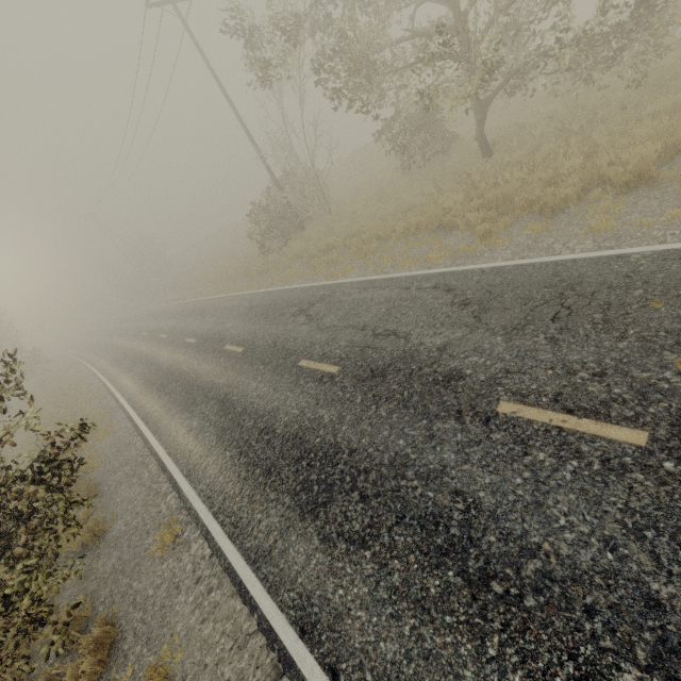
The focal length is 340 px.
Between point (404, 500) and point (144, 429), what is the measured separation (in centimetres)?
967

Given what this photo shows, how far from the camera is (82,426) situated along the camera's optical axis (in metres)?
5.19

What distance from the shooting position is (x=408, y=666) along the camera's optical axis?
313 cm

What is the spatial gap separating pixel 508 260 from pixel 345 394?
15.1ft

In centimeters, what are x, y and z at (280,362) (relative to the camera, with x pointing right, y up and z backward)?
(-159, -58, -899)

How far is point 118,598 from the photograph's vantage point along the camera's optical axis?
605 cm

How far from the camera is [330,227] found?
56.6 feet

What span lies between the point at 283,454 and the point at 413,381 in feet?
8.86

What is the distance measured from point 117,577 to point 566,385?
8408mm

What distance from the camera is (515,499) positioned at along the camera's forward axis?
3631 mm

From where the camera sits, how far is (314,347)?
862 cm

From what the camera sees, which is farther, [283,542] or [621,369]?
[283,542]

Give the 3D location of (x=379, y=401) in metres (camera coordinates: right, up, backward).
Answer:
(0.67, -1.05, -5.87)

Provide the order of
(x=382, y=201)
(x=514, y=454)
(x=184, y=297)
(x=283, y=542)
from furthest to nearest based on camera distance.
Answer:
1. (x=184, y=297)
2. (x=382, y=201)
3. (x=283, y=542)
4. (x=514, y=454)

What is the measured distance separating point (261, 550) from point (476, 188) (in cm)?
1234

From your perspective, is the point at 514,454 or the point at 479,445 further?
the point at 479,445

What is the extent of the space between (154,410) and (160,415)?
0.78 m

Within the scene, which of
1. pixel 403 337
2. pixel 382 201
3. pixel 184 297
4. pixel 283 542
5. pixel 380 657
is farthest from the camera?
pixel 184 297

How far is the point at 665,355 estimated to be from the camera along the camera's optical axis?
393 centimetres

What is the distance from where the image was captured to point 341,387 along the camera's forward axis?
6.75 m

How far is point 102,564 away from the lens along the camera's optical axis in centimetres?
703

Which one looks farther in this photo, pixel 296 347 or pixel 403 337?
pixel 296 347
